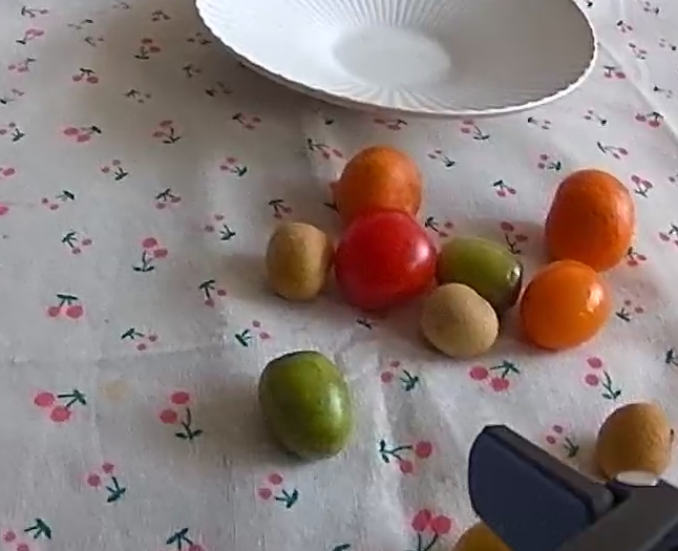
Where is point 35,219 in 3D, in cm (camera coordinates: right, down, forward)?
(-13.0, -2.4, 31.7)

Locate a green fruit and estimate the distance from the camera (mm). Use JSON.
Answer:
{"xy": [308, 404], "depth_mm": 240}

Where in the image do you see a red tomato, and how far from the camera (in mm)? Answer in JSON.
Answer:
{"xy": [384, 256], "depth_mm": 287}

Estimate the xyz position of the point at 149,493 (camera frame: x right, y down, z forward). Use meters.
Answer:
(-0.058, 0.070, 0.236)

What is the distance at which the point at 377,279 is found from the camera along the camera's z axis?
287mm

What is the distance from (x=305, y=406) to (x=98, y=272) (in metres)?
0.11

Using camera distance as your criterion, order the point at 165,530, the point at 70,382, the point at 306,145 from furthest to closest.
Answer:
the point at 306,145, the point at 70,382, the point at 165,530

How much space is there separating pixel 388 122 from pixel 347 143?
0.03m

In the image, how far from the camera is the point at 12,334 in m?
0.27

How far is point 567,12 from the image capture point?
416mm

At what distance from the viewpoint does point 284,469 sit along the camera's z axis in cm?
24.7

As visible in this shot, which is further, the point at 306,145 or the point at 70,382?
the point at 306,145

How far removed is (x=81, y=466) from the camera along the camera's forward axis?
0.783ft

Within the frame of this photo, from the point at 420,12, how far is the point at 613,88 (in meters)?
0.12

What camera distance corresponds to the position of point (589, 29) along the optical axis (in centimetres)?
39.6

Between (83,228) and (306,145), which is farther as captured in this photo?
(306,145)

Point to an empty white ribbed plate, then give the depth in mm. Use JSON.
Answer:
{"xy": [395, 32], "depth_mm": 446}

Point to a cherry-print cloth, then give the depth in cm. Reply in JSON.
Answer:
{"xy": [17, 278], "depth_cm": 29.2}

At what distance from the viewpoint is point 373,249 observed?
0.944 ft

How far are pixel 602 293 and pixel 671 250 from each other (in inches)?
2.88

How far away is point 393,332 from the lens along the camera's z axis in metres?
0.29
